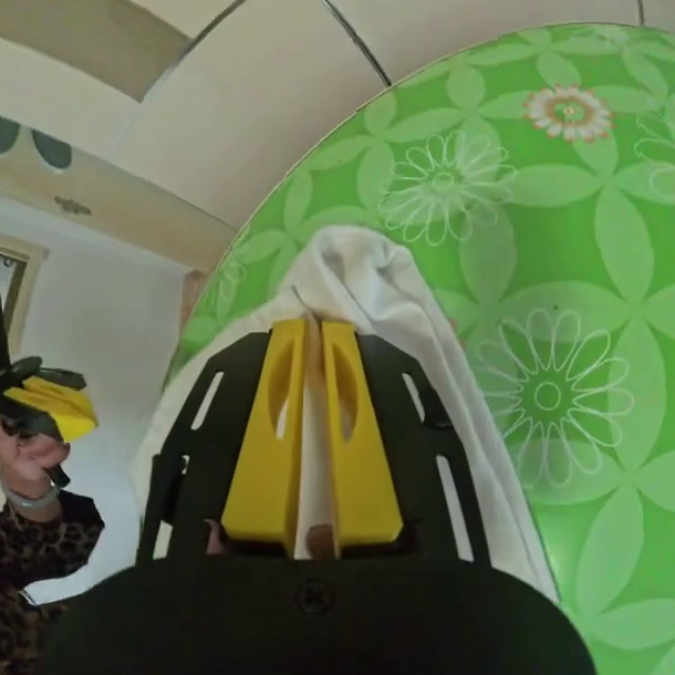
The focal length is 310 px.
The distance from the camera to pixel (359, 527) is 57 mm.
The distance from the camera to pixel (246, 270) is 271 mm.
The distance from the camera to pixel (335, 95) is 381 mm.
The distance from the camera to pixel (519, 519) is 110 mm.
The distance from the camera to pixel (458, 282) is 160 mm.
The distance from the camera to pixel (175, 290) is 1845 mm.
The estimated distance from pixel (323, 168) to pixel (519, 519) is 277 mm.
The distance between the lens and pixel (323, 168) is 244 mm.
